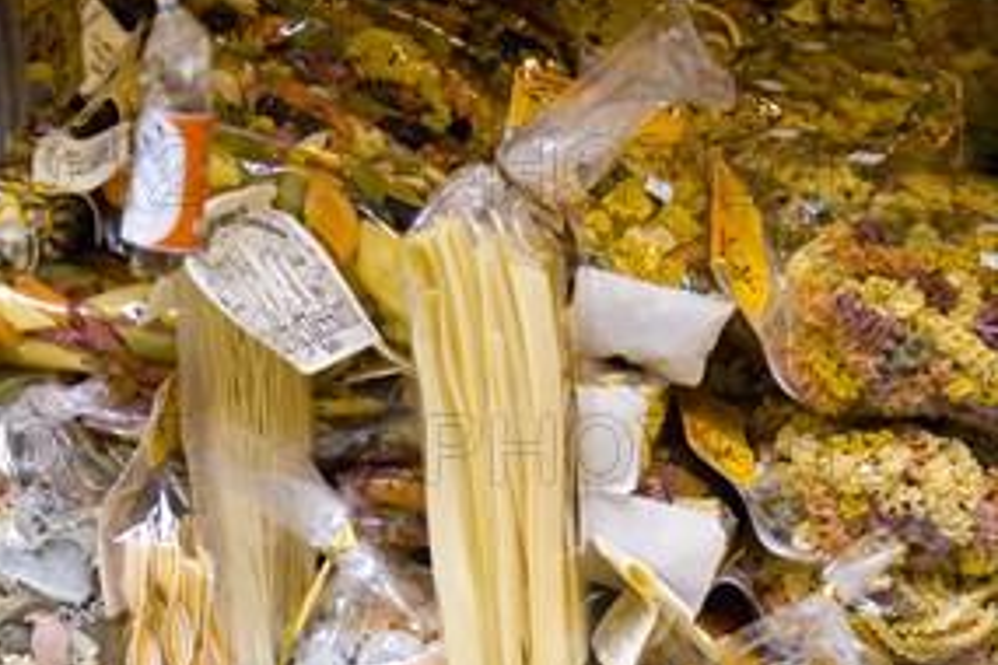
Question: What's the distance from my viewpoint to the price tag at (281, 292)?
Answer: The price tag at (281, 292) sits about 170.3 centimeters away.

